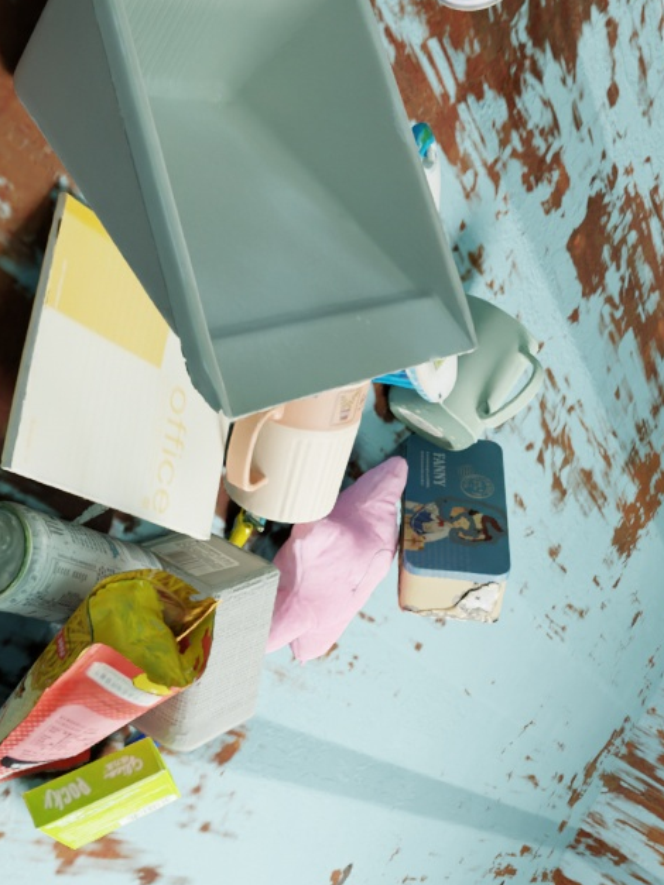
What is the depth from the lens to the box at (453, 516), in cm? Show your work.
Opposite edges: (482, 440), (478, 622)
True size across the view: about 15.1 cm
Size in the image = sqrt((482 - 478)^2 + (622 - 440)^2) = 182 px
Focal length: about 1300 px
Distance from the camera = focal length * true size / size in the image = 1300 * 15.1 / 182 = 107.9 cm
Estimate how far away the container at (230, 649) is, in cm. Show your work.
Opposite edges: (211, 537), (201, 745)
True size across the view: about 13.8 cm
Size in the image = sqrt((211 - 201)^2 + (745 - 537)^2) = 208 px
Distance from the camera = focal length * true size / size in the image = 1300 * 13.8 / 208 = 86.2 cm
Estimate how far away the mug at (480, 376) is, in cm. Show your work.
Opposite edges: (520, 321), (422, 436)
True size across the view: about 12.0 cm
Size in the image = sqrt((520 - 422)^2 + (436 - 321)^2) = 151 px
Distance from the camera = focal length * true size / size in the image = 1300 * 12.0 / 151 = 103.3 cm
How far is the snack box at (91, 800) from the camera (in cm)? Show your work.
Opposite edges: (36, 827), (167, 767)
True size across the view: about 9.4 cm
Size in the image = sqrt((167 - 36)^2 + (827 - 767)^2) = 144 px
Distance from the camera = focal length * true size / size in the image = 1300 * 9.4 / 144 = 84.9 cm
